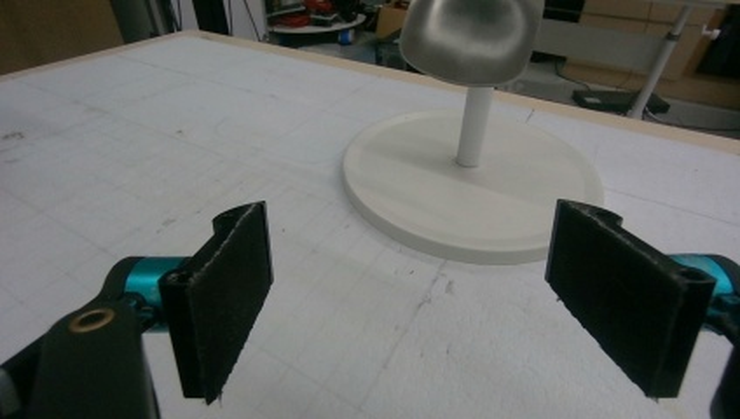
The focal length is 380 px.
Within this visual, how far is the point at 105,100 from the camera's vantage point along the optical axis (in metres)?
0.44

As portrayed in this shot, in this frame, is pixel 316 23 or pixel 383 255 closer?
pixel 383 255

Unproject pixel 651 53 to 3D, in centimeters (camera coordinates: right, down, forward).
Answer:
(122.4, -67.5, 163.2)

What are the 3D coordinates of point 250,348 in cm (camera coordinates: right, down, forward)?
(-6.1, 7.1, 19.3)

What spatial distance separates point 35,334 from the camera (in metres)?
0.20

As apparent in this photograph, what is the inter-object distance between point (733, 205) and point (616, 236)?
0.32 m

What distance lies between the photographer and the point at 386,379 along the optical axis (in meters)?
0.18

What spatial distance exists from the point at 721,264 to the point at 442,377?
13.5 centimetres

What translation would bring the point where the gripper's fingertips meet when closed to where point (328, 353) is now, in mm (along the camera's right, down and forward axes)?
(-29, 67, 80)

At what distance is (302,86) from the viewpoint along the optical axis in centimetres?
47.6

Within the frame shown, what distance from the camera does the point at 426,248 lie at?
247mm

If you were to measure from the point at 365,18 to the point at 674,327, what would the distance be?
341.7 cm

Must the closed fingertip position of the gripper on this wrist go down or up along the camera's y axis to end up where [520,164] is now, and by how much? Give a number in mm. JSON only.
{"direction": "up", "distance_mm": 43}

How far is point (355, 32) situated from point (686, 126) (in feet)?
7.90

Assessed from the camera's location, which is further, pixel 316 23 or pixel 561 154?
pixel 316 23

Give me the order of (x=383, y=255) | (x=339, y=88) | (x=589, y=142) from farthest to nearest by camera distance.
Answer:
(x=339, y=88) > (x=589, y=142) > (x=383, y=255)

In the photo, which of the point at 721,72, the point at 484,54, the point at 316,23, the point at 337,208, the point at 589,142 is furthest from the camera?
the point at 316,23

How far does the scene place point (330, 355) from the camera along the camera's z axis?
0.629ft

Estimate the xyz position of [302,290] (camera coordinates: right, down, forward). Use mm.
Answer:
(-39, 48, 223)

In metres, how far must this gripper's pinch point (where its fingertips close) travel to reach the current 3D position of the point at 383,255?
0.14

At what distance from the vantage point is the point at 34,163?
328mm

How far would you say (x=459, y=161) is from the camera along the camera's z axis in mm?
313

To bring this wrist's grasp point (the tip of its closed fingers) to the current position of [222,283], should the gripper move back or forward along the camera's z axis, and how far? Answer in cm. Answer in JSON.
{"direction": "back", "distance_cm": 3.7}

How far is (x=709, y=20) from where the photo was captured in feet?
5.81

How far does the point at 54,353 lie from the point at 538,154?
0.34 meters

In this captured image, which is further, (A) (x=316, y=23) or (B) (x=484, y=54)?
(A) (x=316, y=23)

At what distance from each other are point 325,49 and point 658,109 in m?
2.13
